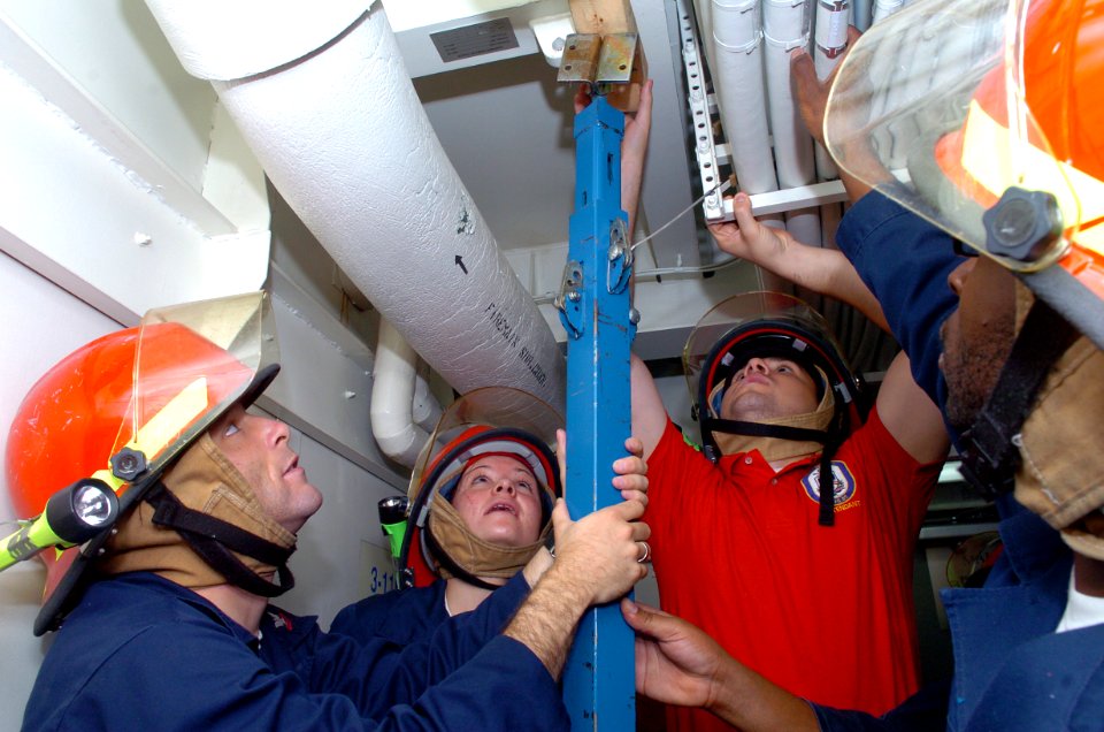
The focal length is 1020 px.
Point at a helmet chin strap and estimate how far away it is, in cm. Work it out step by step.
Location: (1013, 401)
Edge pixels: (976, 488), (1052, 311)
Apparent span = sqrt((1052 - 976)^2 + (488 - 311)^2) = 193 px
Physical span ≈ 15.8 cm
Depth = focal length * physical span / apparent span = 1020 * 15.8 / 193 = 83.5 cm
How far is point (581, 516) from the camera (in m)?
1.293
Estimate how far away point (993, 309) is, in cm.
85.3
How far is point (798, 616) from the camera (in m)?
1.500
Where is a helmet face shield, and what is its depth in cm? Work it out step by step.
Location: (194, 371)
Edge pixels: (116, 454), (261, 292)
Apparent span = sqrt((261 - 116)^2 + (454 - 292)^2) = 217 px
Physical span ≈ 27.4 cm
Depth = focal length * physical span / apparent span = 1020 * 27.4 / 217 = 128.8 cm
